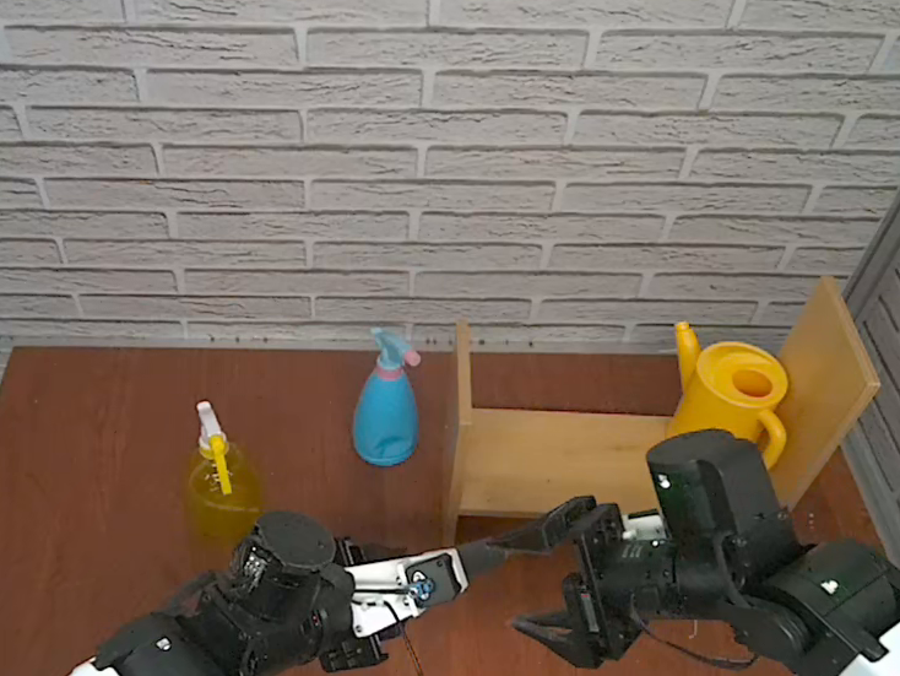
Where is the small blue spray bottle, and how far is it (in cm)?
(384, 422), 105.4 cm
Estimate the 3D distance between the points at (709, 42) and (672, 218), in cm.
22.5
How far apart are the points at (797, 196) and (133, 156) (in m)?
0.80
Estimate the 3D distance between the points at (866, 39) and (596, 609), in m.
0.71
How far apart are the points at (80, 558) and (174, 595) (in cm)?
48.3
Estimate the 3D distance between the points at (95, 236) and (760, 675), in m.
0.94
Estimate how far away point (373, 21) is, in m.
0.92
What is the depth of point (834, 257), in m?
1.15
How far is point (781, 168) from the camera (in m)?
1.06
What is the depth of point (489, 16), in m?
0.91
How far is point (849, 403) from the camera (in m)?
0.82
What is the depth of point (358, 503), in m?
1.07
